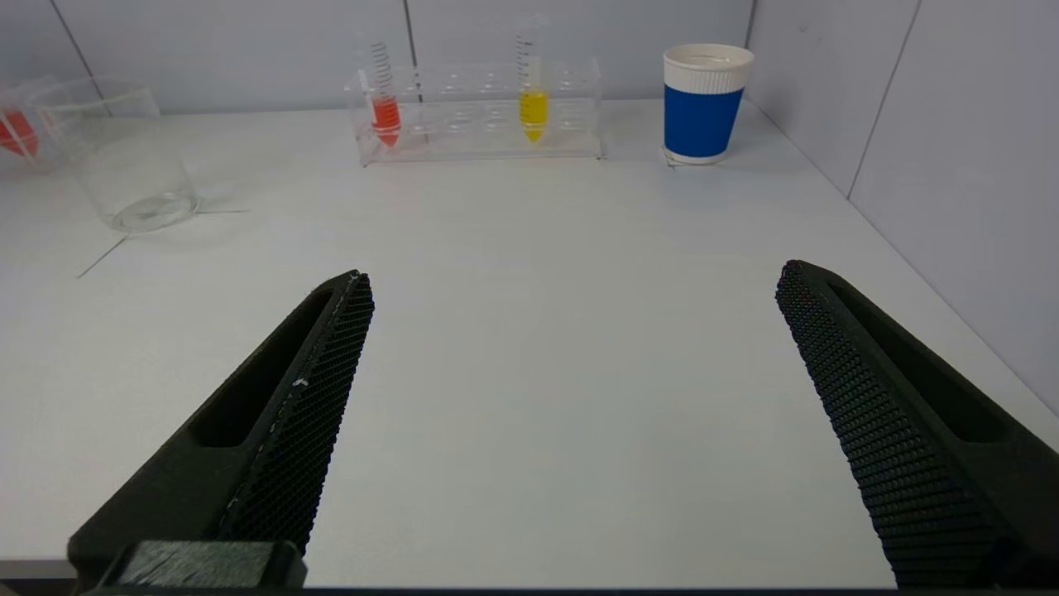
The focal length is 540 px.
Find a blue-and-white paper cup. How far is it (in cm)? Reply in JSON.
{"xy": [707, 67], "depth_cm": 44.3}
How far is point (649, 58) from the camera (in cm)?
64.7
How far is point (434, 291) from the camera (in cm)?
36.0
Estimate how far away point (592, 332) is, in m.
0.32
